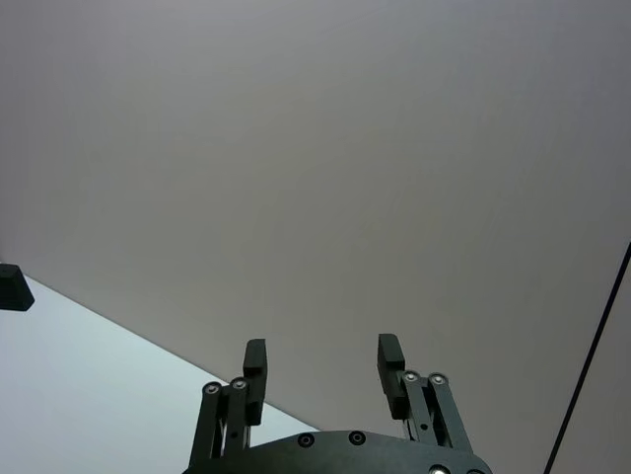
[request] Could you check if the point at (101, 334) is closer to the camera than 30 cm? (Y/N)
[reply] N
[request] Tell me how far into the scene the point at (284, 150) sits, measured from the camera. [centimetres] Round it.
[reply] 45 cm
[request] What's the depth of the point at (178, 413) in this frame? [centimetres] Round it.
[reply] 46 cm
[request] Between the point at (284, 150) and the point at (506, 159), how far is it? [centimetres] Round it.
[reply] 23 cm
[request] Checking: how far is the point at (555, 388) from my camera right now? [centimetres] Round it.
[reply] 36 cm
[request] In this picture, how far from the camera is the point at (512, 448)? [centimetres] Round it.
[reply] 38 cm
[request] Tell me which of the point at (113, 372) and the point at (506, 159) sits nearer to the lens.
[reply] the point at (506, 159)
